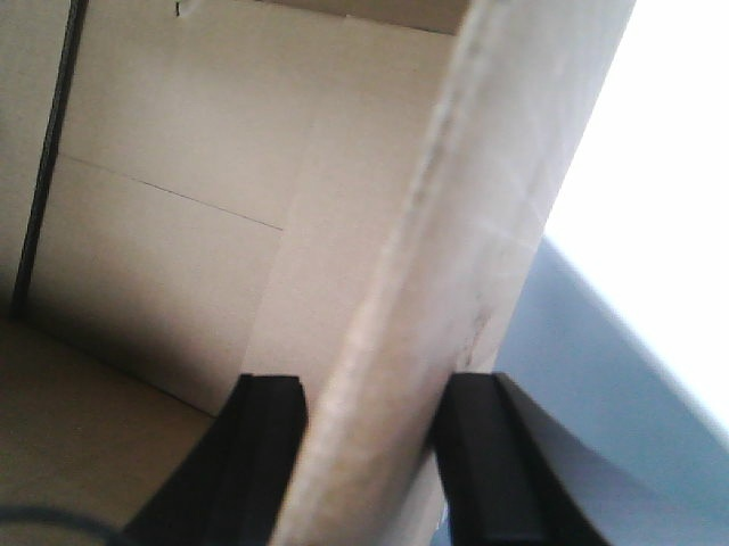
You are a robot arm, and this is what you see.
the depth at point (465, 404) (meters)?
approx. 0.097 m

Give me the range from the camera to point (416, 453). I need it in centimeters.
approx. 10.1 cm

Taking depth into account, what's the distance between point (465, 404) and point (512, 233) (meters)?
approx. 0.046 m

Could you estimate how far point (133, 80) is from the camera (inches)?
approx. 14.8 in

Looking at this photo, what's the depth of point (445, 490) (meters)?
approx. 0.097 m

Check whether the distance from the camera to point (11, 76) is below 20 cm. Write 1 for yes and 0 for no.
0

